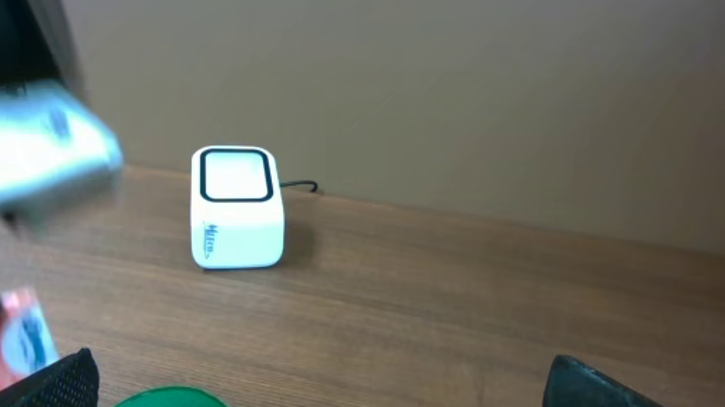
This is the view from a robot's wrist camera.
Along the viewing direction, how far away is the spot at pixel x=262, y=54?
57.4 centimetres.
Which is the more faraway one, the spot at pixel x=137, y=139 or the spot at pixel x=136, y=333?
The spot at pixel x=137, y=139.
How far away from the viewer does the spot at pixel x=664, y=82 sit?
54.5 centimetres.
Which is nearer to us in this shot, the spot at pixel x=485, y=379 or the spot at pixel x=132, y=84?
The spot at pixel x=485, y=379.
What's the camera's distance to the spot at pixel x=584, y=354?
40.8 centimetres.
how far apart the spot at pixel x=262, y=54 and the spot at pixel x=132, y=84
19.2 centimetres.
